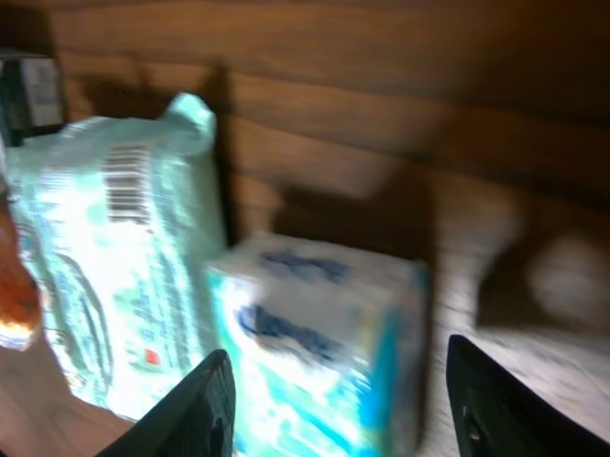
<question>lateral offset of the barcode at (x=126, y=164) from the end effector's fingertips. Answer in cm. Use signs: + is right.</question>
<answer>-5.6</answer>
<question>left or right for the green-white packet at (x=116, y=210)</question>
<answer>left</answer>
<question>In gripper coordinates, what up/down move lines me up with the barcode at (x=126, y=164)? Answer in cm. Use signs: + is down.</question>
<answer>-4.0</answer>
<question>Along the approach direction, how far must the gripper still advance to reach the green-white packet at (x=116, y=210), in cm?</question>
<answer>3.5</answer>
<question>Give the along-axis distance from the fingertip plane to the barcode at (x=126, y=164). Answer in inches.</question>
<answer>1.5</answer>
